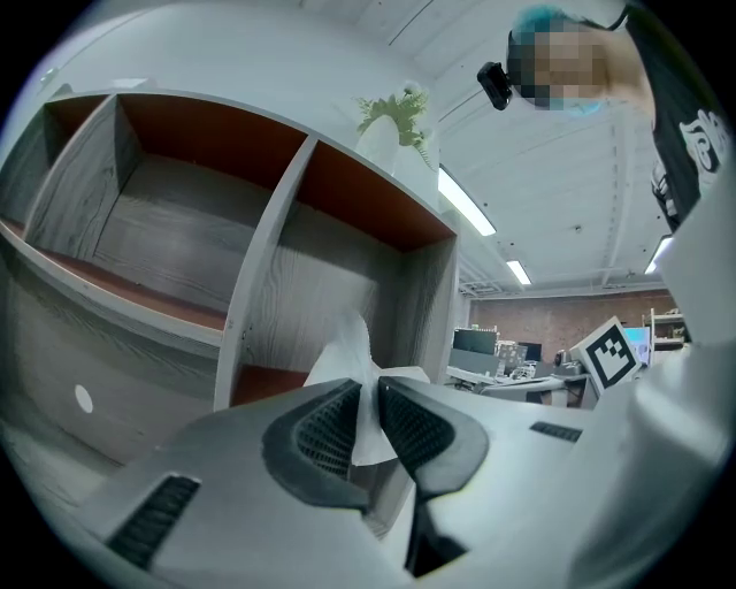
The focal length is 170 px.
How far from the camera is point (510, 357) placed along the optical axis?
1671 millimetres

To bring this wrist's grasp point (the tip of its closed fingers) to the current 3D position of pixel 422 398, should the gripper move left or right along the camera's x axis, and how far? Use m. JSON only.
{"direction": "right", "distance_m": 0.019}

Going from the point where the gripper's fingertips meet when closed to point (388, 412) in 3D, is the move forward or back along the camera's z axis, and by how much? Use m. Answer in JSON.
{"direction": "back", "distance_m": 0.018}

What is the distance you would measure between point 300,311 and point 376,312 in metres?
0.14

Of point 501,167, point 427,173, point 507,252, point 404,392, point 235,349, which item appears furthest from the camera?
point 507,252

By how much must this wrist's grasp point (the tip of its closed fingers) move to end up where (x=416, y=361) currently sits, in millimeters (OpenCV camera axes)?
(71, 56, 158)

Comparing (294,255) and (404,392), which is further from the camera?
(294,255)

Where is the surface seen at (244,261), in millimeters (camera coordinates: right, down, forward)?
(-90, -24, 110)

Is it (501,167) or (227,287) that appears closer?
(227,287)

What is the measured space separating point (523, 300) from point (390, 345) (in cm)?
521.9

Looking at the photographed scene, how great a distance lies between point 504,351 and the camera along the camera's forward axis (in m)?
1.71

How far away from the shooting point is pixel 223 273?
0.20 metres

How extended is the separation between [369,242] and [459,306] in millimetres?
4762

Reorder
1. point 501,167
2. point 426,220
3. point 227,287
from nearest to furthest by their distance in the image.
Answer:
point 227,287, point 426,220, point 501,167

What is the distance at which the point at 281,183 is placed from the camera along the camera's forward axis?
124 mm

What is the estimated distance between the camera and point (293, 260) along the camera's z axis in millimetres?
250

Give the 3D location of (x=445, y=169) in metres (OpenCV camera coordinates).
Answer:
(0.663, -1.080, 1.228)

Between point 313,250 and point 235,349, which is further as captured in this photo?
point 313,250

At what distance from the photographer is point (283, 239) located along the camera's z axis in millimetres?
242

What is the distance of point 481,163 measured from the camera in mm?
1359

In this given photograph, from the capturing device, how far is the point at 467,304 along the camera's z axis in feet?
14.89

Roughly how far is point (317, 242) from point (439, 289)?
8.32 inches

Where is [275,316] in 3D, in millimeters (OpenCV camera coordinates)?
(-135, 32, 233)

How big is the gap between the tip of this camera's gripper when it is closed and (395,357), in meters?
0.22

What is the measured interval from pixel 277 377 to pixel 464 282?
4586 millimetres

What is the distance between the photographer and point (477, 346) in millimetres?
1967

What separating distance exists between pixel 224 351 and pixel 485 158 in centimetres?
224.8
